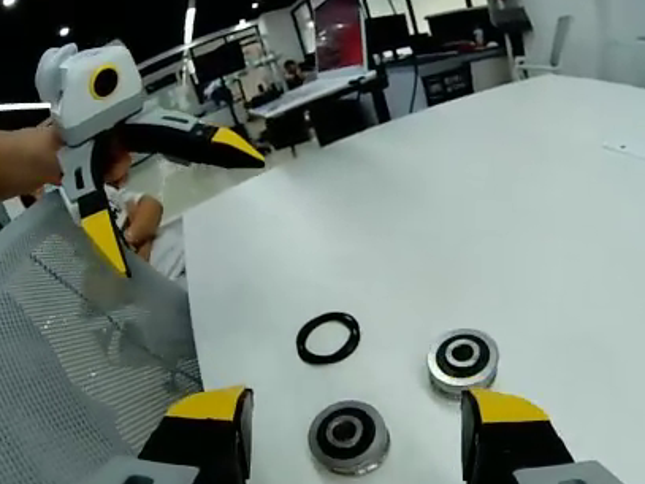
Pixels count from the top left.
Input: Say the depth of point (493, 288). Report lengths in mm. Return JSON.
Output: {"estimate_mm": 225}
Input: Point (620, 195) — depth? Report lengths in mm. Return JSON.
Output: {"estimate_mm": 249}
Input: How much farther off is point (221, 91) than point (473, 238)? Report lengths in mm. Return JSON.
Output: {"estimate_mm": 3014}
Input: Depth estimate for point (409, 207), please. Report lengths in mm. Return JSON.
Output: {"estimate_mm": 360}
Input: Point (249, 7) vs point (487, 238): is the first one nearer the camera? Return JSON.
Output: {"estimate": false}
Input: Between point (620, 195) and point (409, 207), what's the distance? Report lengths in mm. Return JSON.
Output: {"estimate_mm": 246}
